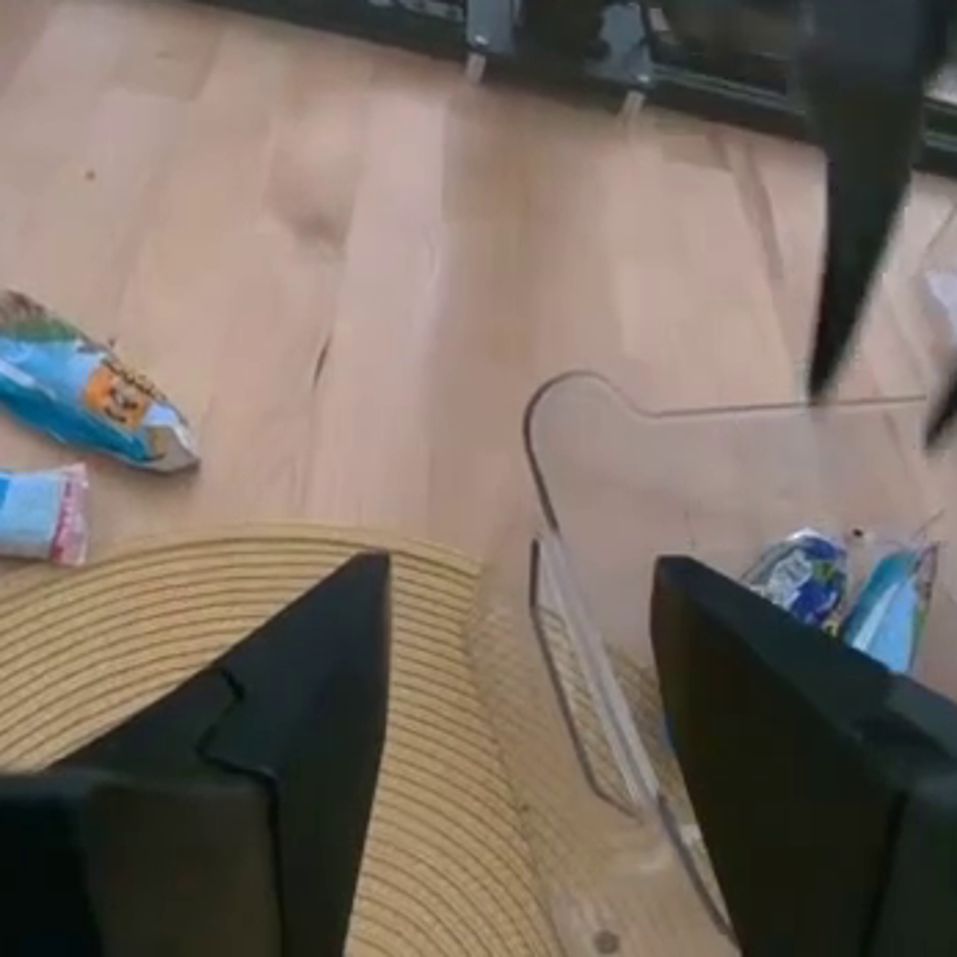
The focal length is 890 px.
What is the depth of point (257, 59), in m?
0.530
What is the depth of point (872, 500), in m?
0.417
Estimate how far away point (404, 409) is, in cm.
38.6
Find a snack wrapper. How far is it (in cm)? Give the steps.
Pixel: (34, 362)
Edge pixels: (25, 419), (82, 331)
Size in the image = sqrt((82 - 25)**2 + (419 - 331)**2) = 105 px
True size ~ 3.9 cm
Depth = focal length * true size / size in the image = 890 * 3.9 / 105 = 33.1 cm
